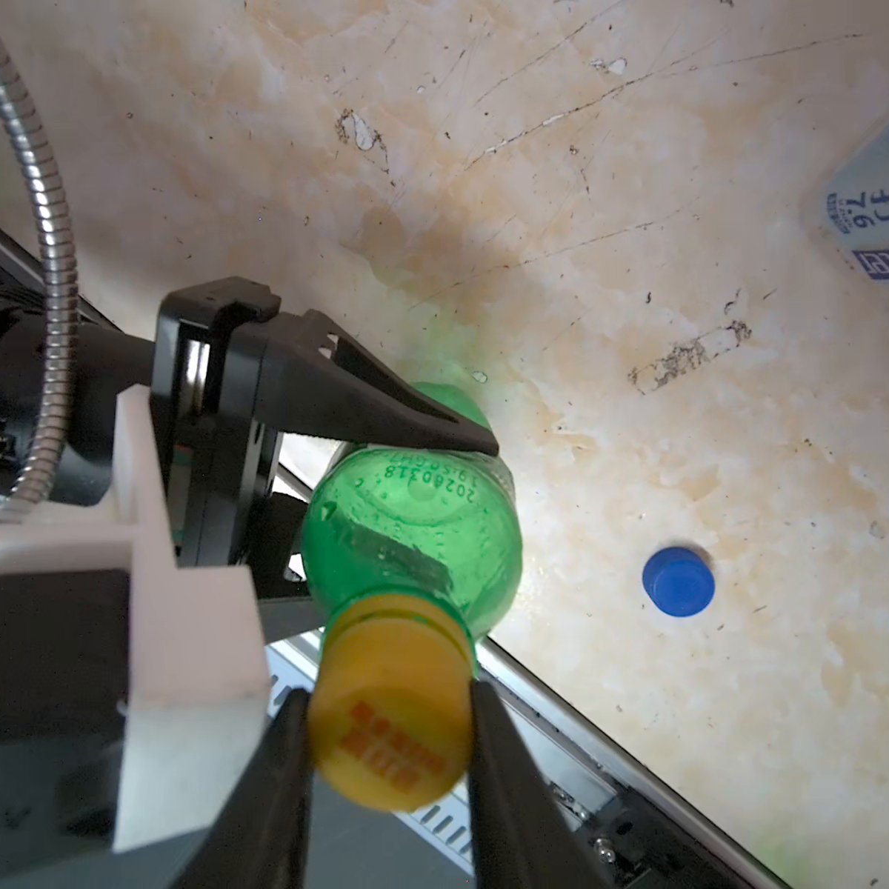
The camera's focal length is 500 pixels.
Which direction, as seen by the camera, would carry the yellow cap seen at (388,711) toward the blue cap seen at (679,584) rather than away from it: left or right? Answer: right
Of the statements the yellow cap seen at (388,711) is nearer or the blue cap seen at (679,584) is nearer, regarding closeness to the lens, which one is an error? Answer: the blue cap is nearer
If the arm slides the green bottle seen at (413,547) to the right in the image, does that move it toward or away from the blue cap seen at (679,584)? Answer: toward
